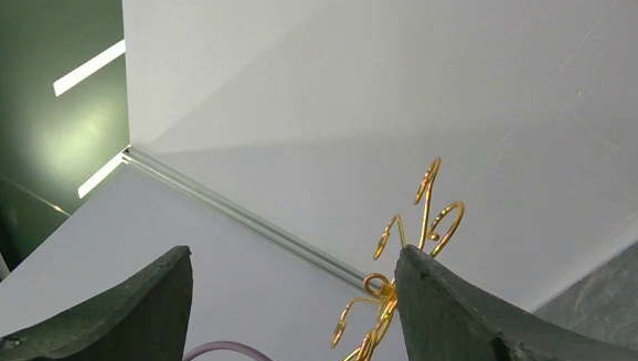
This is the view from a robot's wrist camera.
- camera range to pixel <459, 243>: 896 mm
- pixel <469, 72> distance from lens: 681 mm
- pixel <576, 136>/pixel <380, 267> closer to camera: pixel <576, 136>
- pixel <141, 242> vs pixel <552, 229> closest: pixel <552, 229>
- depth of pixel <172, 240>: 1037 mm
